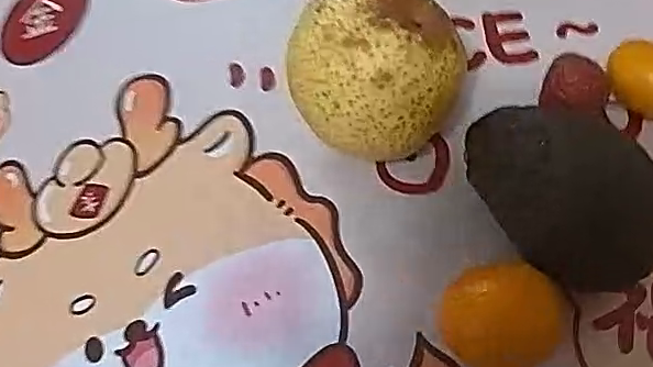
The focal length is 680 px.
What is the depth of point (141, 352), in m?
0.239
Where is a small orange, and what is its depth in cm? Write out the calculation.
Location: (502, 313)
Edge pixels: (439, 327), (564, 311)
Apparent size = √((564 - 439)² + (327 - 311)²) = 126 px
Actual size ≈ 4.1 cm
Depth = focal length × actual size / apparent size = 680 × 4.1 / 126 = 22.1 cm
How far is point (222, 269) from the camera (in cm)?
25.1
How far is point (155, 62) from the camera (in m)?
0.288
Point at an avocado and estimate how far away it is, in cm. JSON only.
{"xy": [576, 195], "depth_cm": 20.9}
